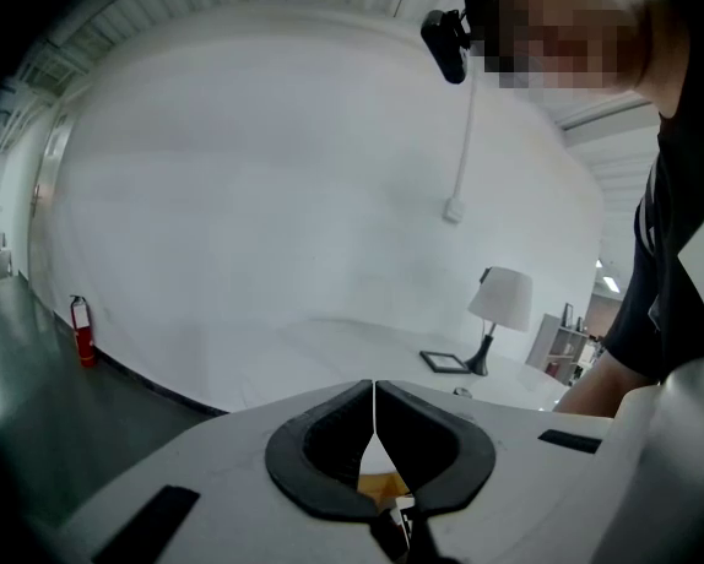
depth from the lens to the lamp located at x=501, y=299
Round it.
Its depth is about 45 centimetres.
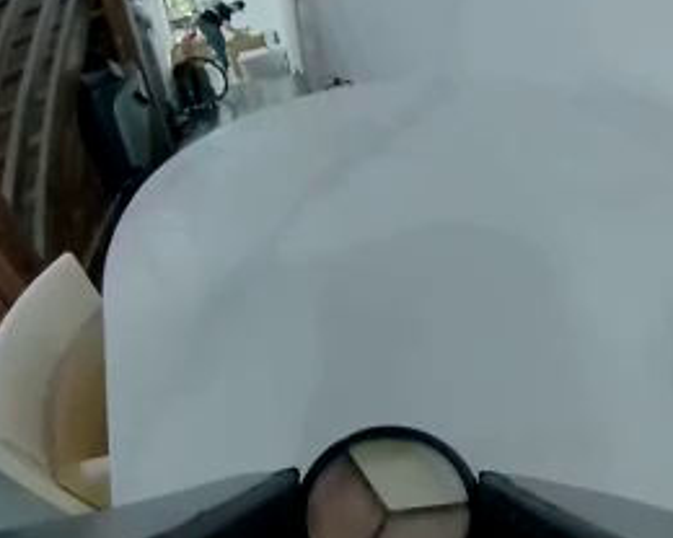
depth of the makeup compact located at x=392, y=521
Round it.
Its depth is about 9 centimetres.
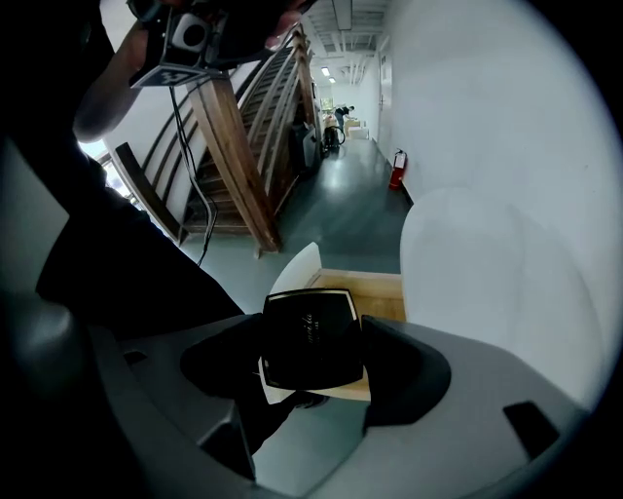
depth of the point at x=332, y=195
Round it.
Its depth is about 168 centimetres.
